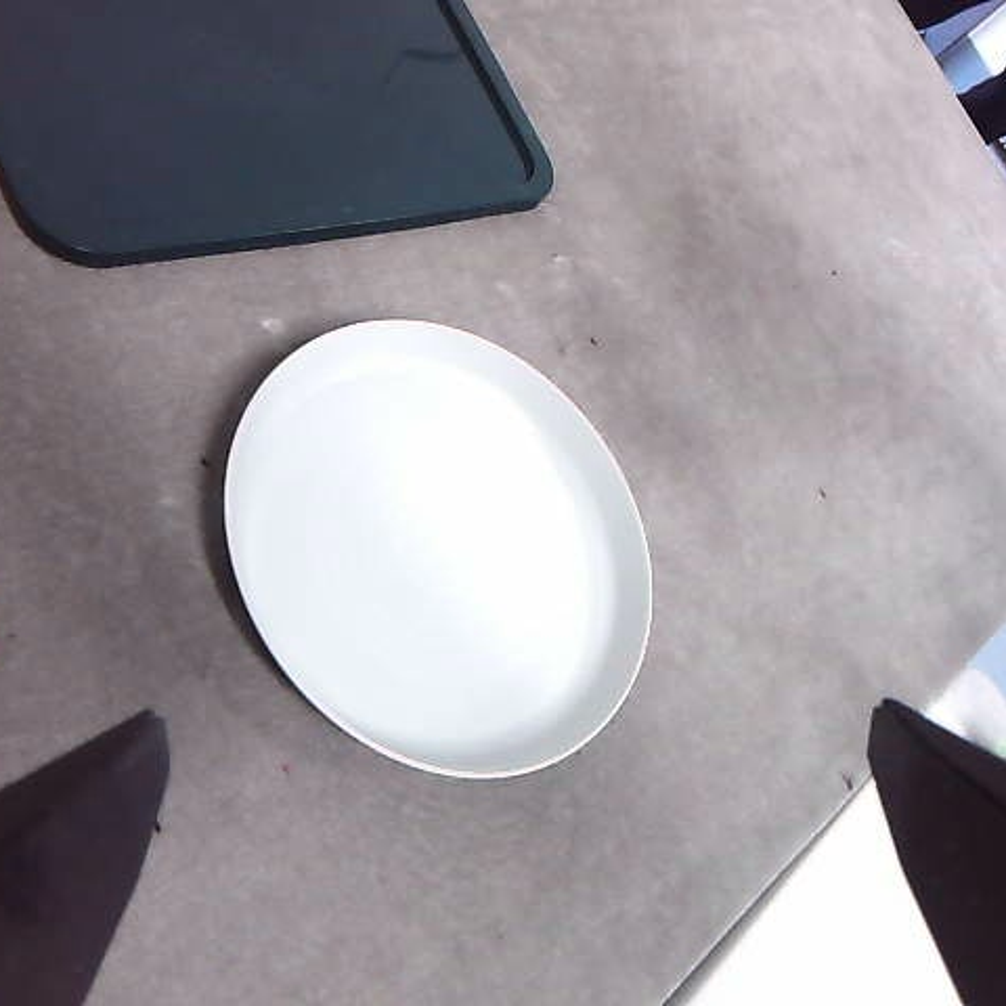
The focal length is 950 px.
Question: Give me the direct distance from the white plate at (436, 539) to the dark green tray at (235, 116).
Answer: 20.0 cm

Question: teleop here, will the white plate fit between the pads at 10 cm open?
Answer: no

